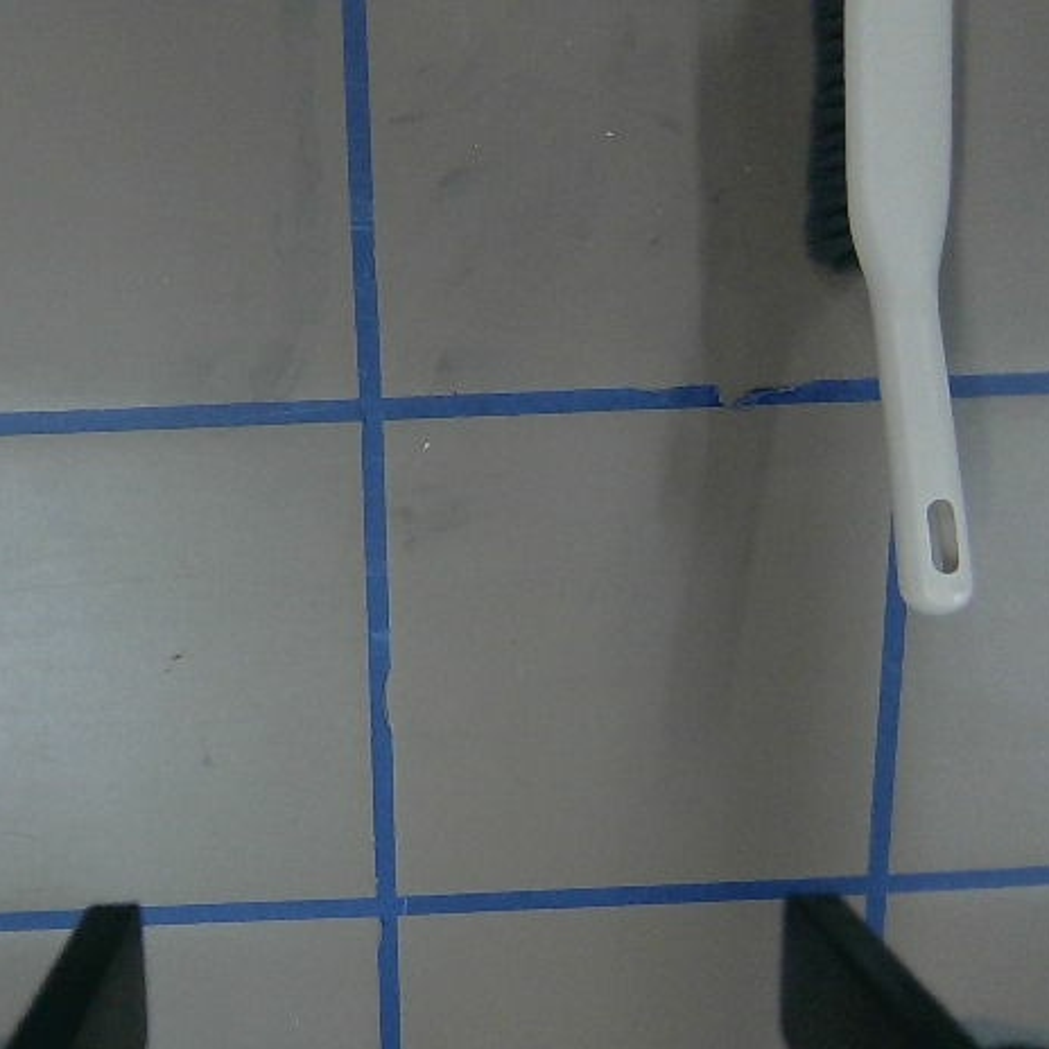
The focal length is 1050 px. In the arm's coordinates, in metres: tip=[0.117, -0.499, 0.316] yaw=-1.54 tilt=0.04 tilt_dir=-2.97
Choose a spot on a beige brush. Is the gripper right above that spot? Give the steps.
Beige brush: at (907, 247)
Spot straight below the gripper: (405, 580)
Gap right in the image: about 0.190 m
Gap up in the image: about 0.136 m
Image right, in the arm's axes = (cos(yaw), sin(yaw)) = (cos(-1.54), sin(-1.54)) = (0.031, -1.000)
Image up, in the arm's axes = (-sin(yaw), cos(yaw)) = (1.000, 0.031)
Move = gap right * image right + gap up * image up = 0.190 * (0.031, -1.000) + 0.136 * (1.000, 0.031) = (0.142, -0.186) m
New position = tip + move = (0.117, -0.499) + (0.142, -0.186) = (0.259, -0.685) m
Distance to move = sqrt(0.142^2 + (-0.186)^2) = 0.234 m
Lined up (within 0.02 m)? 0.234 >= 0.02, so no
